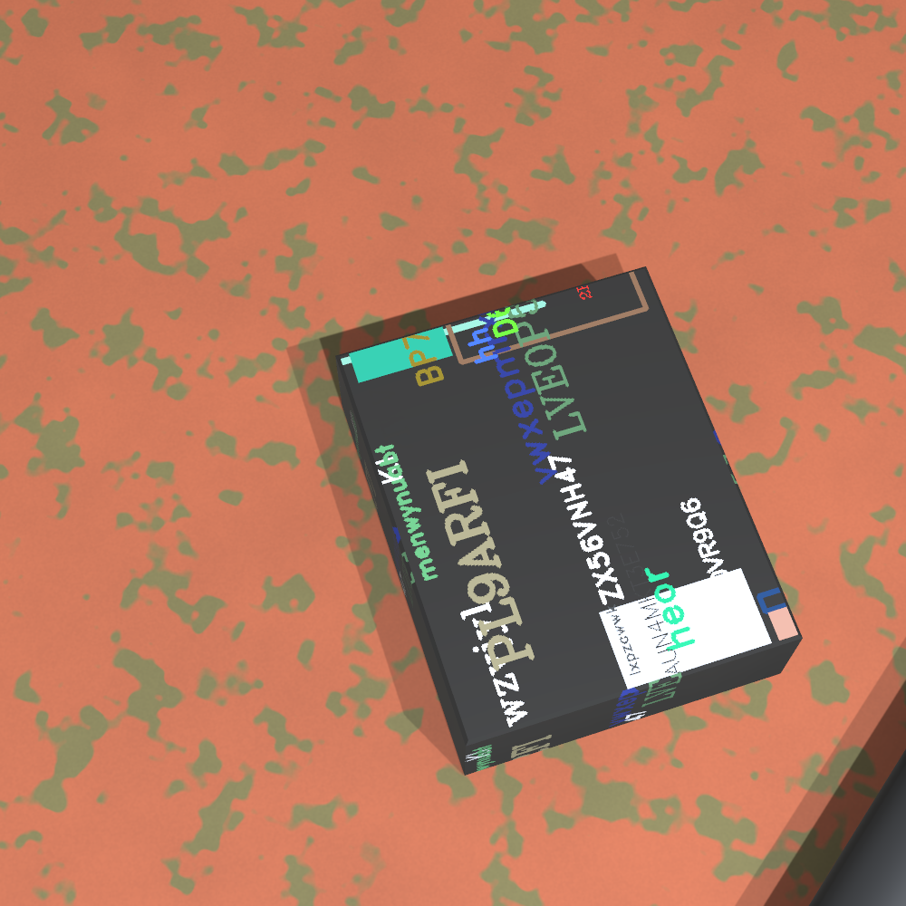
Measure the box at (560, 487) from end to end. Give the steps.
True span ≈ 9.3 cm
Opposite edges: (501, 308), (637, 718)
Span in pixels = √((637 - 501)² + (718 - 308)²) = 432 px
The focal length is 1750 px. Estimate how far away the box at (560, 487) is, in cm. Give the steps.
Distance = focal length × true span / span in pixels = 1750 × 9.3 / 432 = 37.7 cm
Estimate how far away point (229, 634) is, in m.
0.38
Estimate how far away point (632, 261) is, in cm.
41.9
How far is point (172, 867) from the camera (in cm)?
36.2
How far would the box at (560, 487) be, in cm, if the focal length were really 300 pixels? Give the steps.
Distance = focal length × true span / span in pixels = 300 × 9.3 / 432 = 6.5 cm
